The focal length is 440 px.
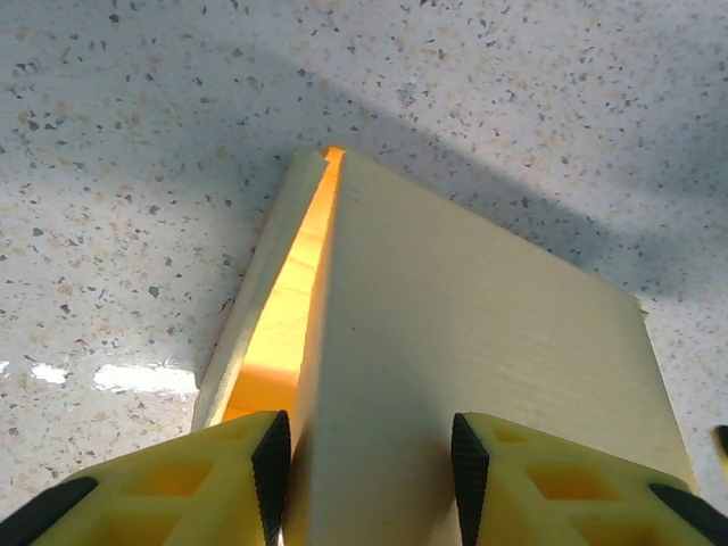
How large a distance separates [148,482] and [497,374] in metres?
0.08

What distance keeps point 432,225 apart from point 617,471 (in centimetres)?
7.9

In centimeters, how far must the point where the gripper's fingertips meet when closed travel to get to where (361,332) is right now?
2.2

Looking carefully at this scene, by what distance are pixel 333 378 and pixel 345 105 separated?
0.11m

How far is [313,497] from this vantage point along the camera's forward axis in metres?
0.07

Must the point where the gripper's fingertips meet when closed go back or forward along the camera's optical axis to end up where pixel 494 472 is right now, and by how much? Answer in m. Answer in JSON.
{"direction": "back", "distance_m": 0.027}

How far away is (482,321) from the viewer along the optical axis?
0.386ft

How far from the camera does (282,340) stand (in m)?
0.17

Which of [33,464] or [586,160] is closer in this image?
[33,464]

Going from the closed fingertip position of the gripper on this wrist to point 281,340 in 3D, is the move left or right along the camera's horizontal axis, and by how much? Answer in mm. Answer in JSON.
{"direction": "left", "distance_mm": 33}

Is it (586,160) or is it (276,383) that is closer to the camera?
(276,383)

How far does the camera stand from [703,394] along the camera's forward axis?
0.28 metres

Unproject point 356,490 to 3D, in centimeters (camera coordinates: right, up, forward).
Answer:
(-0.1, -3.7, 7.4)

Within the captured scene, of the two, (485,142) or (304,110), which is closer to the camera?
(304,110)

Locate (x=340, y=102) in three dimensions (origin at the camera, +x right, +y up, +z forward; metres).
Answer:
(-0.008, 0.061, 0.158)

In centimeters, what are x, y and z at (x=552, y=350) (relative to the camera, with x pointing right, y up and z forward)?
(5.5, -2.3, 12.9)

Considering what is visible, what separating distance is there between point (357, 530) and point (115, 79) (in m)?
0.14

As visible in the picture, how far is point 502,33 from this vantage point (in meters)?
0.17

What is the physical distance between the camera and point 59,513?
0.05 meters

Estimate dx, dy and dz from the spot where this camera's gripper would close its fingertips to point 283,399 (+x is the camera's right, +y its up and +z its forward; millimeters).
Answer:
(-33, -17, 84)

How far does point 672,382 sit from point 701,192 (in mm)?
115

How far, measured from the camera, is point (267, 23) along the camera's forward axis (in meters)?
0.14

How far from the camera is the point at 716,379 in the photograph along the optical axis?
28.1cm

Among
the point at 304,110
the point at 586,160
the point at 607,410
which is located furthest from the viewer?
the point at 586,160

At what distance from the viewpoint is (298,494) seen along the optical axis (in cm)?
7.5

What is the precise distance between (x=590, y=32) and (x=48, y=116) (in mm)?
204

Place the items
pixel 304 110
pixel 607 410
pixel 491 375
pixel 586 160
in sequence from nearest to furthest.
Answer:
1. pixel 491 375
2. pixel 607 410
3. pixel 304 110
4. pixel 586 160
